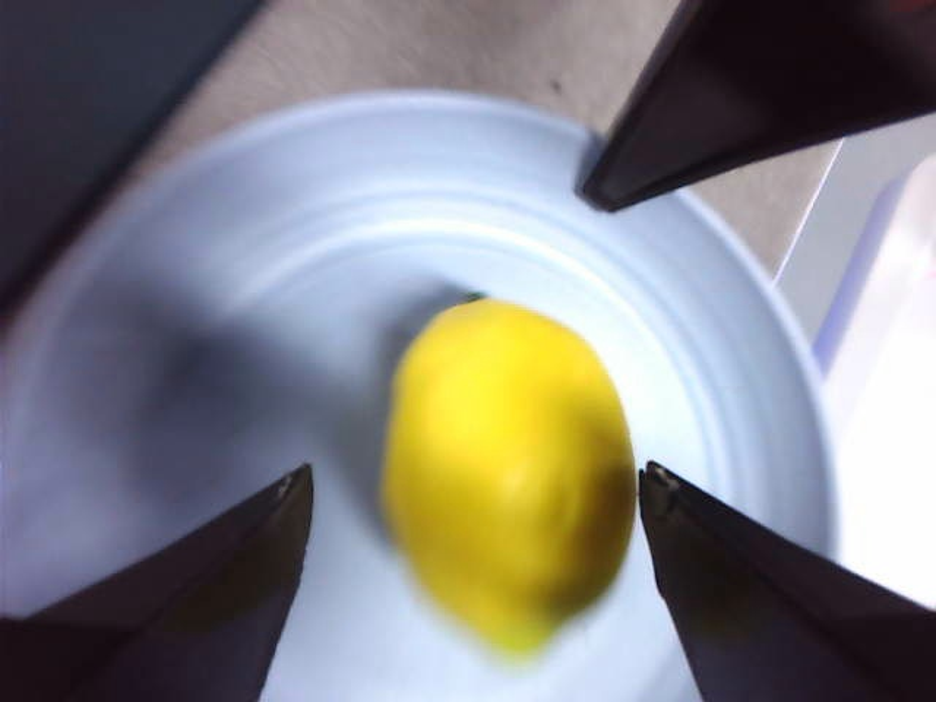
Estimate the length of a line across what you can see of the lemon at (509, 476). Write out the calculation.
Physical span ~ 7.5 cm
Edge pixels: (491, 643), (528, 310)
Apparent span = sqrt((528 - 491)**2 + (643 - 310)**2) = 335 px
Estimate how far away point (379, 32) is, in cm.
30.0
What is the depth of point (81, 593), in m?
0.084
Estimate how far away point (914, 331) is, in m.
0.302
